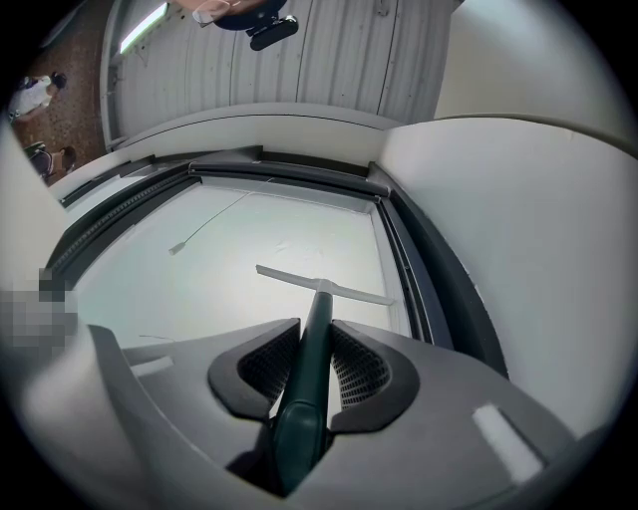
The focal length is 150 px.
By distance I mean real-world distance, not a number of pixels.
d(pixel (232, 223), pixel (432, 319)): 46.4 centimetres
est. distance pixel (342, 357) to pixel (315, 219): 39.5 centimetres
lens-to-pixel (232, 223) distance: 37.2 centimetres
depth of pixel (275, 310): 22.3 centimetres
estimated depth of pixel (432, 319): 15.2 centimetres
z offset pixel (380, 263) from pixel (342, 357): 25.2 centimetres
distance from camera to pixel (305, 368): 7.5 centimetres
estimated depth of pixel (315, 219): 44.6 centimetres
